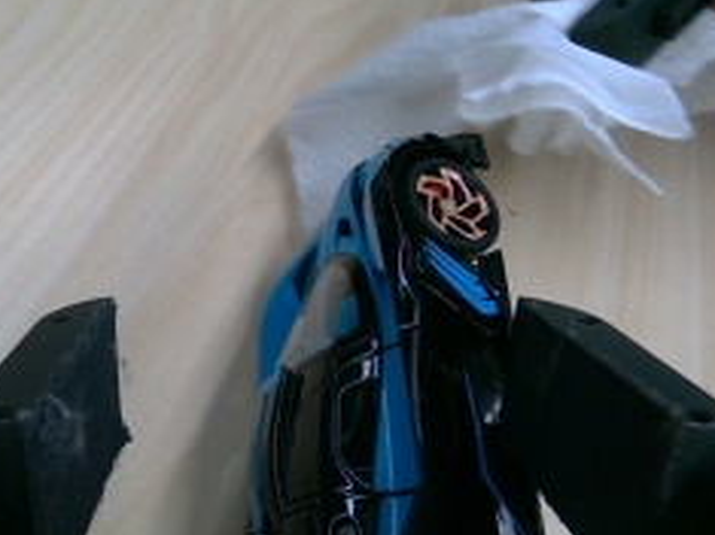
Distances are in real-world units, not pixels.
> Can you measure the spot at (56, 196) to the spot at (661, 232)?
0.202 meters.
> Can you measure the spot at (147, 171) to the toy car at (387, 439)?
0.137 meters.
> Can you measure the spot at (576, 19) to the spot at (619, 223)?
0.095 meters.
